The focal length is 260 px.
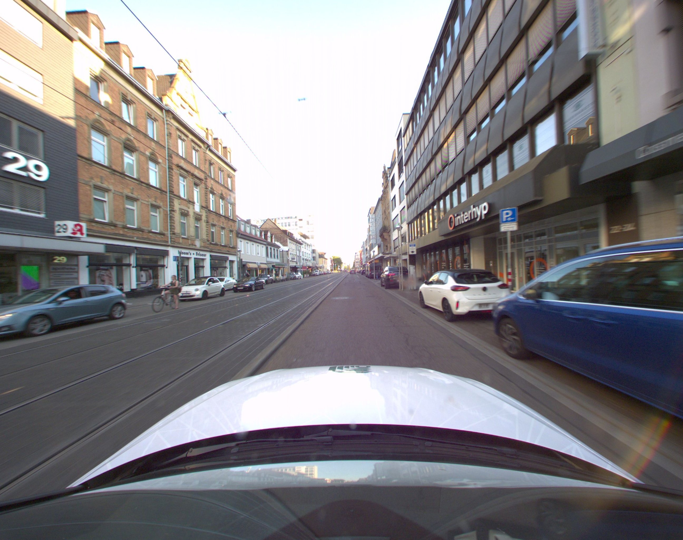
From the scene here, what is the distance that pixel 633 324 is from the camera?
7.60ft

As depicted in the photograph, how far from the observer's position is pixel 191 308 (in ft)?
38.0

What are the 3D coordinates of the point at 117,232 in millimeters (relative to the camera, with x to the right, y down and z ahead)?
(-16141, -2503, 18047)

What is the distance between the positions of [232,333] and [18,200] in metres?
15.7

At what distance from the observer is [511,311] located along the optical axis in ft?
13.6

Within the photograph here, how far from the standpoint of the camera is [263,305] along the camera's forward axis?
11402 millimetres

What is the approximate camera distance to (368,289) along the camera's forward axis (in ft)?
65.5

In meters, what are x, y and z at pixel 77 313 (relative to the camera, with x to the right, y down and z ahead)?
(-8.96, 1.50, 8.52)

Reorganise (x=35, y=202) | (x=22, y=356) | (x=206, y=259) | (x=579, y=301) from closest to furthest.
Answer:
(x=579, y=301) < (x=22, y=356) < (x=35, y=202) < (x=206, y=259)

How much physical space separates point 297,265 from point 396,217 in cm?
3902

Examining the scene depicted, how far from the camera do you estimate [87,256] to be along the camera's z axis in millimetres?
15286

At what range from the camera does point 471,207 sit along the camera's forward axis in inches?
400

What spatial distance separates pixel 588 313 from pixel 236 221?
3911 centimetres

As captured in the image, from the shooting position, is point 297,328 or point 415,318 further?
point 415,318

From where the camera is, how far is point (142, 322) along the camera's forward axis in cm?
831

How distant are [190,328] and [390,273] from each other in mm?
14167

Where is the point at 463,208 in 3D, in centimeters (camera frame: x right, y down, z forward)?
(513, -258, 1117)

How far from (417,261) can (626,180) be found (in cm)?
2438

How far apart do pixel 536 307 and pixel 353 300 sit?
9331 millimetres

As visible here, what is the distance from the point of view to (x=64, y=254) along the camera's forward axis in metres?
13.8

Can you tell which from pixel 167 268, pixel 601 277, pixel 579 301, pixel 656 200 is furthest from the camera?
pixel 167 268

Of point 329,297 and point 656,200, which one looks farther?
point 329,297

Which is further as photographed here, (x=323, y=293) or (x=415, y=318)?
(x=323, y=293)
